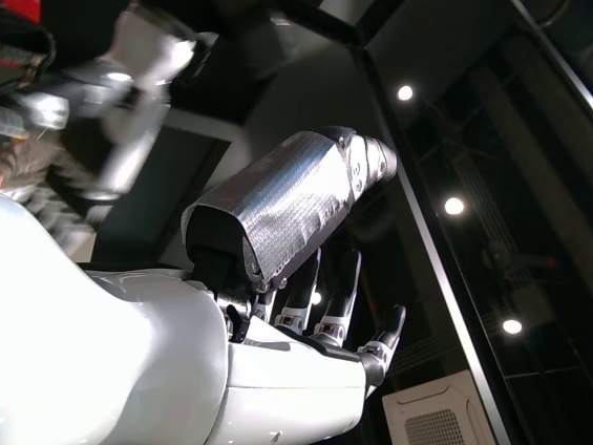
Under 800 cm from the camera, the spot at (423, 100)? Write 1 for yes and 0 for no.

1

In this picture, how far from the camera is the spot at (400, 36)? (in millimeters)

3324 mm

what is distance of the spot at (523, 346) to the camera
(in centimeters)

300.3 cm

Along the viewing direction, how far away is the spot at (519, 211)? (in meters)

3.155 m

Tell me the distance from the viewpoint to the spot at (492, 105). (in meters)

3.429 m

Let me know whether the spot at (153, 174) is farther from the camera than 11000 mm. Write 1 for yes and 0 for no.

0

